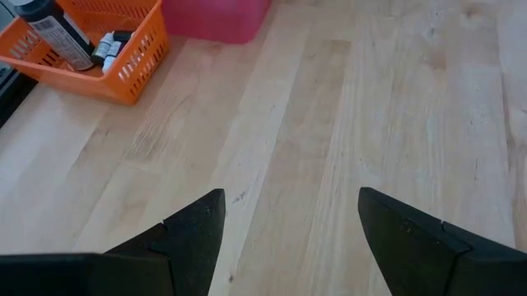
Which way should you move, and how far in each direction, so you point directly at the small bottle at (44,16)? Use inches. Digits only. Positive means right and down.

(-8.7, -3.6)

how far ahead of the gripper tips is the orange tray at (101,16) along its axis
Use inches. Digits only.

9.9

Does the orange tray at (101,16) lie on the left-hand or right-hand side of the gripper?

left

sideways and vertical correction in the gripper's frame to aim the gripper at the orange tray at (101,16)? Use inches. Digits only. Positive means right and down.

(-8.1, -3.9)

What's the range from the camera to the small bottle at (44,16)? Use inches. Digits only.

9.9

